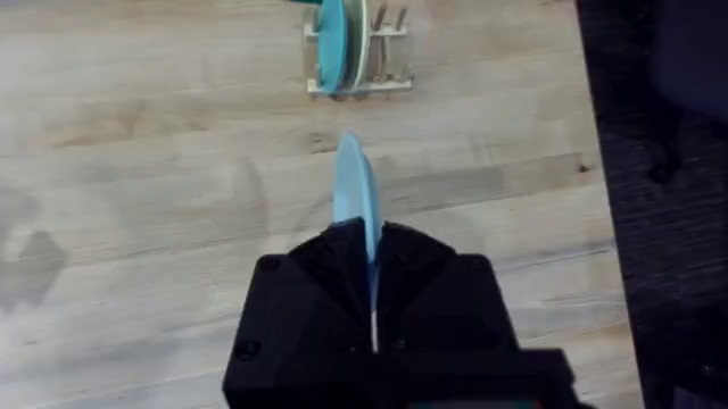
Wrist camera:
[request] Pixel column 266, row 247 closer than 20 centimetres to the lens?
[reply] no
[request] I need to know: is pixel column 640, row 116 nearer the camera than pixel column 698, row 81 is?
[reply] no
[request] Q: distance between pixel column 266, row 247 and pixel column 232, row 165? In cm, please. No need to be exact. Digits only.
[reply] 11
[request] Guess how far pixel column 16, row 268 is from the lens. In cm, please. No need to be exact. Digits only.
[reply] 46
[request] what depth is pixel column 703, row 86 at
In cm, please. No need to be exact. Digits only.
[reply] 102
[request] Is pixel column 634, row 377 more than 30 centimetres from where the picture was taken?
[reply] yes
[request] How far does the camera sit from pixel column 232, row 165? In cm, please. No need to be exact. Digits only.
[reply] 50
